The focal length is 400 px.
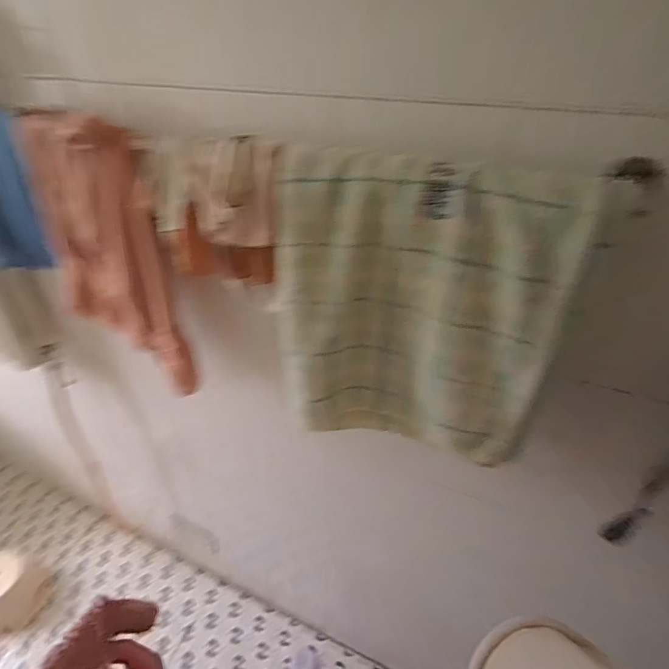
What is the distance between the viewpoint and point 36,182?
61.4 cm

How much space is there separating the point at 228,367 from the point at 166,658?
36.26 inches

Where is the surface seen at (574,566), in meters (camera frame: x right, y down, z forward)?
(0.451, 0.437, 0.755)

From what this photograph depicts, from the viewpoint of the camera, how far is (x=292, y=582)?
129.6cm

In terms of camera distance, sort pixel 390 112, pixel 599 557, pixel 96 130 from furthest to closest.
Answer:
pixel 599 557 > pixel 96 130 > pixel 390 112

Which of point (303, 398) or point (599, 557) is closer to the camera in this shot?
point (303, 398)

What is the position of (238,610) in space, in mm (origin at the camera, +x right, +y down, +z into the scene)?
(-310, 892, 1297)

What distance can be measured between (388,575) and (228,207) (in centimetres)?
112.1

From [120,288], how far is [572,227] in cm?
63.4

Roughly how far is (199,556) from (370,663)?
0.63m

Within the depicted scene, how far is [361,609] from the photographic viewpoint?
3.951 ft

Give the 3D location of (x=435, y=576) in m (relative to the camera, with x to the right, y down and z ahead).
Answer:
(0.268, 0.639, 1.060)

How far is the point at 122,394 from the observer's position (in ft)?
3.42

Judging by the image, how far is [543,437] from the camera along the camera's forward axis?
69.6 cm

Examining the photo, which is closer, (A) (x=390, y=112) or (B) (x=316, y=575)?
(A) (x=390, y=112)

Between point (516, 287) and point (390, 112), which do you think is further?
point (390, 112)

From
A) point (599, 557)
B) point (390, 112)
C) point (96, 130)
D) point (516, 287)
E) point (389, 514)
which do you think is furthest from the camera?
point (389, 514)

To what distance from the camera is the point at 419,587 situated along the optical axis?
110.0 cm

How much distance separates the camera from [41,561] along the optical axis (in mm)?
1393

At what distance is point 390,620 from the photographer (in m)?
1.16

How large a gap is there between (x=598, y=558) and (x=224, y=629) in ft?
3.66

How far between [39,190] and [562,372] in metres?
0.84

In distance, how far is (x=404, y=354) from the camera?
0.49 meters
